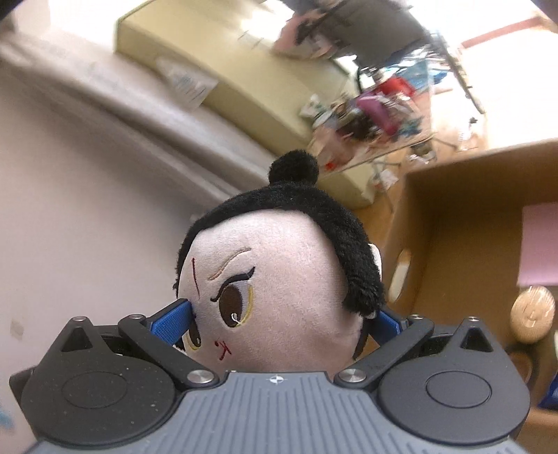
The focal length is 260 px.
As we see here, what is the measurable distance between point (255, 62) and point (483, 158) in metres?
1.162

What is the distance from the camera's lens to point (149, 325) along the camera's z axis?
84 millimetres

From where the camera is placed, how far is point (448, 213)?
1.231 ft

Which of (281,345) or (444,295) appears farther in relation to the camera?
(444,295)

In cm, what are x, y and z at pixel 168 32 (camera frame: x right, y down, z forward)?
(-50.1, -94.0, 83.2)

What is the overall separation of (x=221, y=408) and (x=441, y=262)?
39.9cm

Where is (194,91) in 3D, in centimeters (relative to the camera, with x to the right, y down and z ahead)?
(-38.1, -65.9, 99.5)

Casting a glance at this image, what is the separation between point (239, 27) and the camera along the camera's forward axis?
39.83 inches

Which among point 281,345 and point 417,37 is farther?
point 417,37

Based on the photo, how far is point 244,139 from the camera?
4.105 feet

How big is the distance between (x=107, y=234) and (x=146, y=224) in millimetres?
203

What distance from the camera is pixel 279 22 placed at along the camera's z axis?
3.711 ft

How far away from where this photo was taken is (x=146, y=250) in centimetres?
113.8

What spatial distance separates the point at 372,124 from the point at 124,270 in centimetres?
124.0

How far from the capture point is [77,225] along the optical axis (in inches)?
37.65

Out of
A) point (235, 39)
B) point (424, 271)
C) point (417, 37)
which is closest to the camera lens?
point (424, 271)

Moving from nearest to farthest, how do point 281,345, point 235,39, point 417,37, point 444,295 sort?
point 281,345, point 444,295, point 417,37, point 235,39

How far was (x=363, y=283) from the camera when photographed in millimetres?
96

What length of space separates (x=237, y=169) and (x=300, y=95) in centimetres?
54.7

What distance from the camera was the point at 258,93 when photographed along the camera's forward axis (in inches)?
41.71

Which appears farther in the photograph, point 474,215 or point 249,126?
point 249,126

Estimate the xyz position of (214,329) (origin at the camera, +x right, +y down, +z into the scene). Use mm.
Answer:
(-28, 39, 105)

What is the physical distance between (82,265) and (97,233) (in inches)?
6.68
